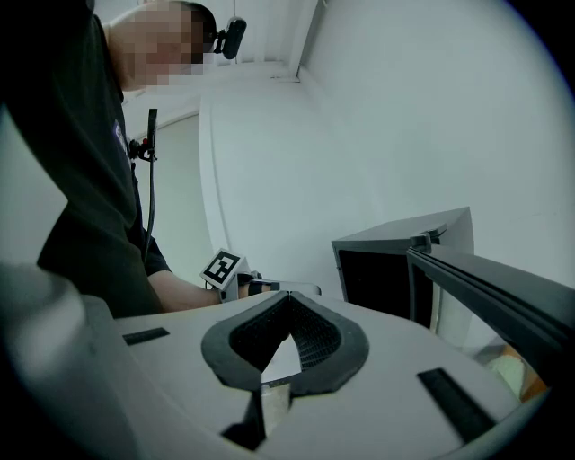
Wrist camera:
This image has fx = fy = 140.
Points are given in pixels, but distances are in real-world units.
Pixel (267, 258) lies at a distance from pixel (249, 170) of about 57.8 cm.
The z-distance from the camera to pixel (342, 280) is 48.5 cm.
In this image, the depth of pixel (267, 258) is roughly 79.0 cm.
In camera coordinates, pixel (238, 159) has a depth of 83.4 cm.
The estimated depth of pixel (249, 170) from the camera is 83.5 cm.
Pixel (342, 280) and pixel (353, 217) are 54.3 cm apart.
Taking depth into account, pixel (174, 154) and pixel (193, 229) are 73.8 cm apart.
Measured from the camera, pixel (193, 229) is 86.3 cm away.
